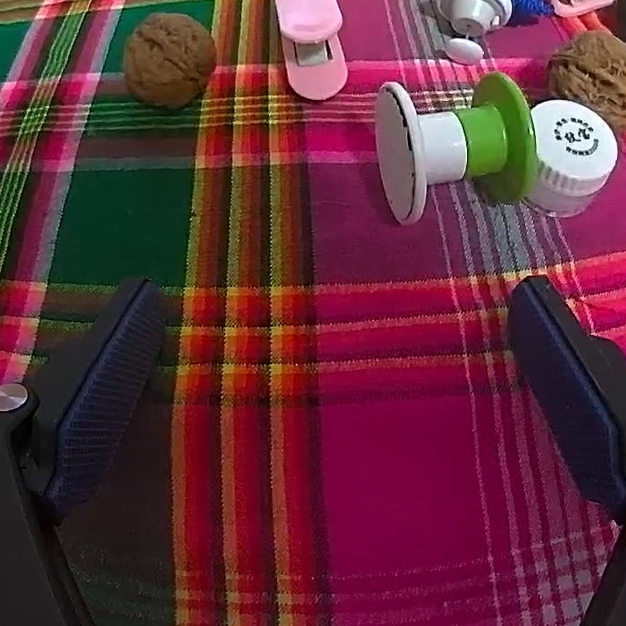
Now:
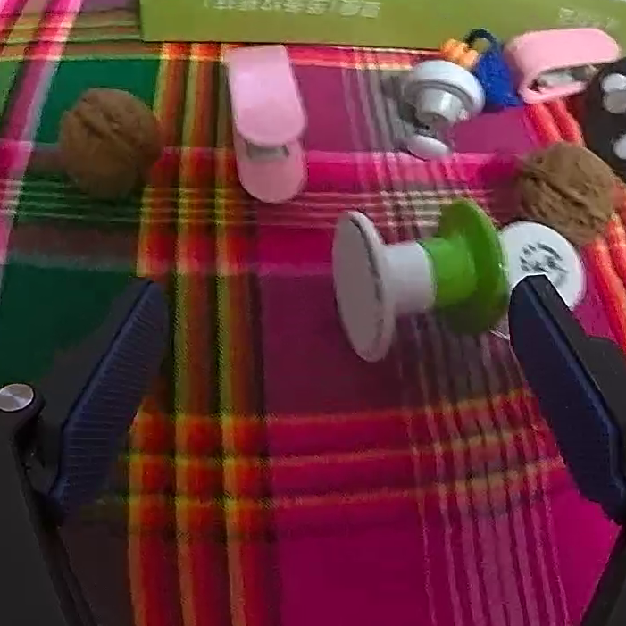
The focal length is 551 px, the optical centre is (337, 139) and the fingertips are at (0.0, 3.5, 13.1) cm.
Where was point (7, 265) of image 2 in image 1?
[75, 172]
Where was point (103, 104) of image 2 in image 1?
[162, 22]
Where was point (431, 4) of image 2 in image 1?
out of view
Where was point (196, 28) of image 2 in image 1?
out of view
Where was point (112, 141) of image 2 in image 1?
[170, 50]
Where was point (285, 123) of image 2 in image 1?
[325, 20]
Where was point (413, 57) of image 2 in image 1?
out of view
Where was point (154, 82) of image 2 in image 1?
[210, 15]
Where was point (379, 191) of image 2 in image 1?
[420, 90]
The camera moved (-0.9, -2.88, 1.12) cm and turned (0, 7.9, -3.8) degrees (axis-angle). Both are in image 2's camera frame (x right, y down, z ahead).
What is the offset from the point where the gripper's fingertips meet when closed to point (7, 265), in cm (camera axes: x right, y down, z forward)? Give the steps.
Same point in image 1: (75, 172)
Lens distortion: too large to triangulate
Depth: about 12.1 cm
Right of the camera: about -8.5 cm
Down from the camera: about 3.2 cm
From the fingertips = (right, down, depth) - fingertips = (-8.5, 3.2, 12.1) - (0.0, 3.5, 13.1) = (-8.5, -0.3, -1.0) cm
Would closing now pinch that exact spot? no
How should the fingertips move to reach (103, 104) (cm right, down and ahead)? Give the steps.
Same point in image 1: (162, 22)
Lens distortion: large, but it has little effect on this depth
Without the rotation = (162, 22) rotated by (0, -7.9, 3.8) degrees = (83, 1)
Disparity in y = 1 - 104 = -103 px
Pixels from centre = 1 - 139 = -138 px
Depth = (focal length * move down - pixels from centre * move ahead) / disparity = (551 * (-2.88) - (-138) * 1.12) / (-103) = (-1586.88 - (-154.56)) / (-103) = -1432.32 / (-103) = 13.9 cm
Right of the camera: about -6.4 cm
Down from the camera: about -1.0 cm
From the fingertips = (right, down, depth) - fingertips = (-6.4, -1.0, 13.9) - (0.0, 3.5, 13.1) = (-6.4, -4.5, 0.8) cm
Would closing now pinch that exact spot? no
